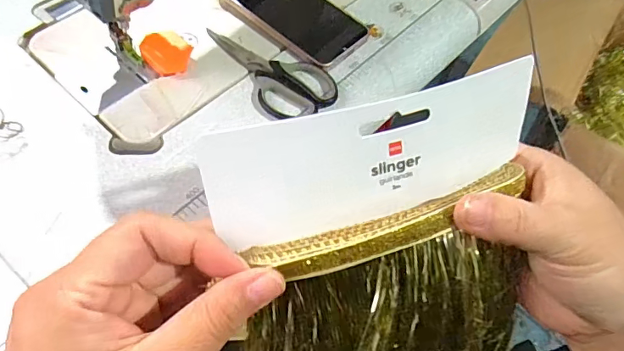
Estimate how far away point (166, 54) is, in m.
0.432
